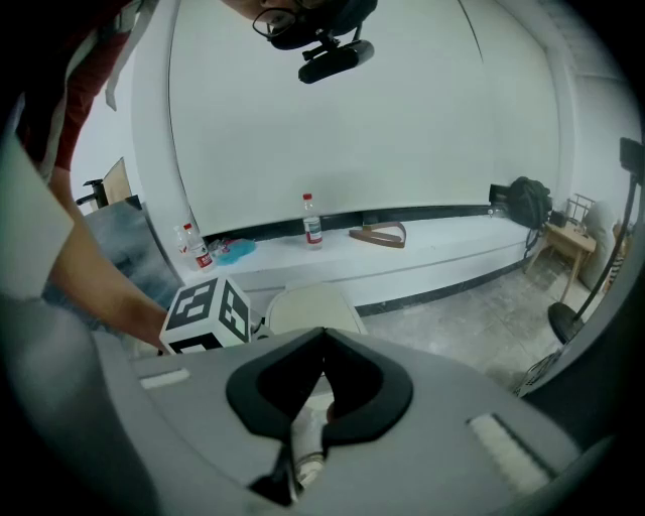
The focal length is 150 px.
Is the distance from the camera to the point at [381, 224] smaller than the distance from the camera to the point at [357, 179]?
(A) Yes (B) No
B
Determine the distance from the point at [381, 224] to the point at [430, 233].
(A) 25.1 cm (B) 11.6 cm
A
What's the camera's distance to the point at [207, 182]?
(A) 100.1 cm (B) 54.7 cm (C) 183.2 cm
B
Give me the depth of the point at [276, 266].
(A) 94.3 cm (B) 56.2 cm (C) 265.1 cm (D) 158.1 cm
B
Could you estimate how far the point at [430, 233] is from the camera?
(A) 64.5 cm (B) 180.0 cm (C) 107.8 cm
A
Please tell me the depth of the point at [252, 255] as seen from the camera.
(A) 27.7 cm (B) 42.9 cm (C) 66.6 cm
C
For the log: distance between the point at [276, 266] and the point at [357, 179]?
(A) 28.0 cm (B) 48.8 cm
B
